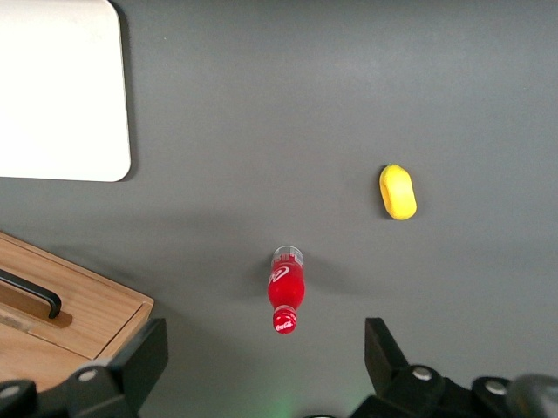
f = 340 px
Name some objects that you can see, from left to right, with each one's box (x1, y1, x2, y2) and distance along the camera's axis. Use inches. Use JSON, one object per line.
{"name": "wooden drawer box", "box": [0, 233, 153, 391], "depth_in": 19.9}
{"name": "white rectangular board", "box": [0, 0, 131, 182], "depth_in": 20.1}
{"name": "red bottle", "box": [268, 246, 305, 334], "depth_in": 17.5}
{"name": "yellow computer mouse", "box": [379, 165, 417, 220], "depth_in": 19.3}

